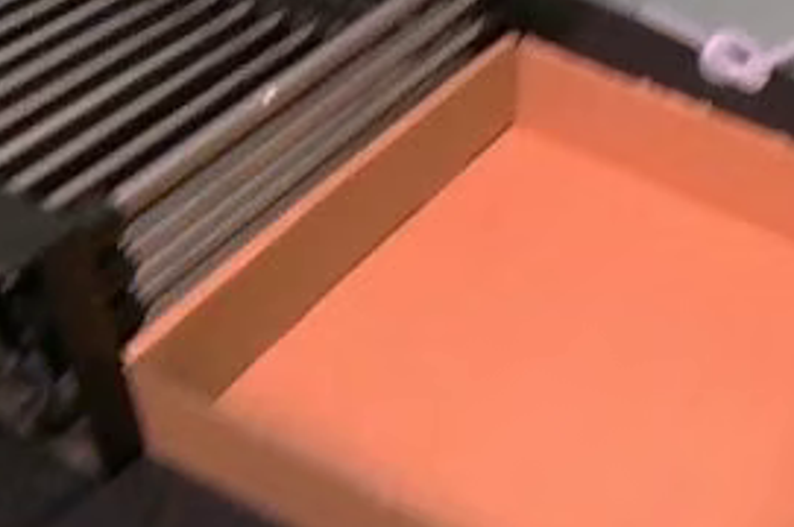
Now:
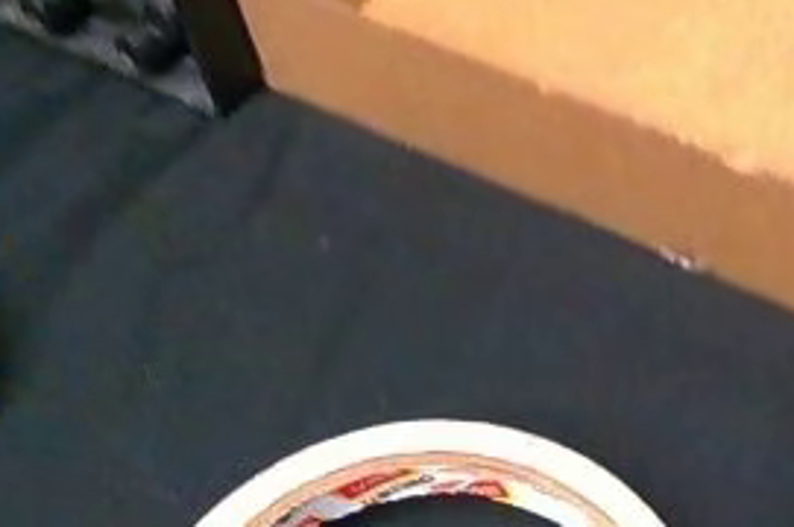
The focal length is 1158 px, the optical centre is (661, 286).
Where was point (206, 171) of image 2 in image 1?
out of view
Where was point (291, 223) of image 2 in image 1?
out of view
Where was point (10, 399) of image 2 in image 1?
out of view
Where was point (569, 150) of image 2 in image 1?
out of view
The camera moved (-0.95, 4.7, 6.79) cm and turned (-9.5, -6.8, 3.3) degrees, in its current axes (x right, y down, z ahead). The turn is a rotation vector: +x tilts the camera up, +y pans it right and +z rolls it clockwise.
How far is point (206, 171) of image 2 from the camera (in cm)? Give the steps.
Match in image 1: out of view, so can't triangulate
Depth by eye ≈ 26.5 cm
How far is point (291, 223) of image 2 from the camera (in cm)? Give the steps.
Match in image 1: out of view, so can't triangulate
Depth by eye ≈ 25.5 cm
